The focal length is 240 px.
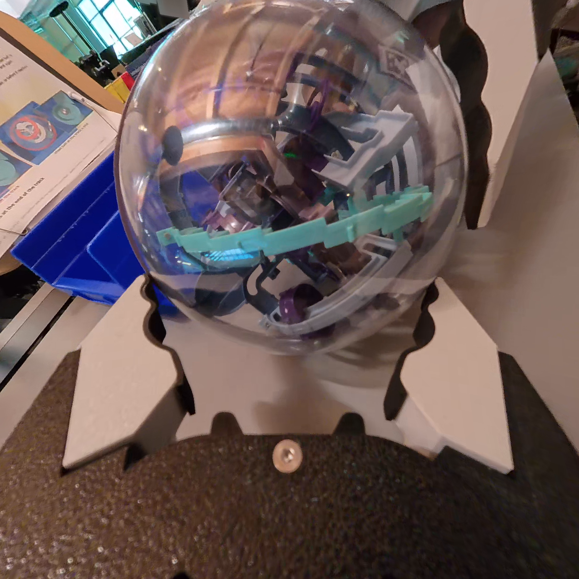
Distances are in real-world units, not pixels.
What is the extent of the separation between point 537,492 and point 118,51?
7344mm

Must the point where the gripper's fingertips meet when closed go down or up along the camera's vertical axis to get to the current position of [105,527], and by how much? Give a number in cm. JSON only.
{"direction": "down", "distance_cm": 5.5}

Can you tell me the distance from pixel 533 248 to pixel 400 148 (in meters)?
0.13

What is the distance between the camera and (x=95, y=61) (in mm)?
1819

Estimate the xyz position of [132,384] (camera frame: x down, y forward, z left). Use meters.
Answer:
(0.027, 0.068, 0.044)

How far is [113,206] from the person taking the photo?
0.36 m

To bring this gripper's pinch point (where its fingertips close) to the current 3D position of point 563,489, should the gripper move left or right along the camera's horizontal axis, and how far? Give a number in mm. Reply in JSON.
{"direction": "right", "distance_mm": 55}

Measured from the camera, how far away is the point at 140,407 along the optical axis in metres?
0.06

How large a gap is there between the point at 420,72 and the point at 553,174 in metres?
0.17

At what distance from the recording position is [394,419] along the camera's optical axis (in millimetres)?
72

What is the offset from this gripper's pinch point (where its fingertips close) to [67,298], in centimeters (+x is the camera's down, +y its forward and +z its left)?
(3.0, 24.6, 36.4)

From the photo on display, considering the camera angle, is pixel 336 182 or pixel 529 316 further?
pixel 529 316

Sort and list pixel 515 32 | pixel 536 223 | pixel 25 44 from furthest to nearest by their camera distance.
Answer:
pixel 25 44 → pixel 536 223 → pixel 515 32

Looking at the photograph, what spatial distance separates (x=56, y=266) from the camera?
0.32 m

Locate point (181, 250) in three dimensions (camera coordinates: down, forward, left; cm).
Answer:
(-1.5, 9.3, 4.1)

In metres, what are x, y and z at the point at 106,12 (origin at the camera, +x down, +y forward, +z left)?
(-5.158, 4.519, 3.402)

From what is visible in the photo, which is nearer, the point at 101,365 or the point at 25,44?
the point at 101,365

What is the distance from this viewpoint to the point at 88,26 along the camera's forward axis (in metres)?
4.53

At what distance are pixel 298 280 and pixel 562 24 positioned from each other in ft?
0.95

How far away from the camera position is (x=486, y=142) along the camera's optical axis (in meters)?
0.10

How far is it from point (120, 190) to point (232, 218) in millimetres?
49

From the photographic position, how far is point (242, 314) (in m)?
0.10

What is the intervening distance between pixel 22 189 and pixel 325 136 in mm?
426

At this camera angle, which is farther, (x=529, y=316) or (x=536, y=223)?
(x=536, y=223)

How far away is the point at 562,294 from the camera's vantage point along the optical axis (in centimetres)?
13.0

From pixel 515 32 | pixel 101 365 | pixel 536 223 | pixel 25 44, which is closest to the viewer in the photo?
pixel 101 365

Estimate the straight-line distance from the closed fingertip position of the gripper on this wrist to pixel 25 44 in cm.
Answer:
53.9
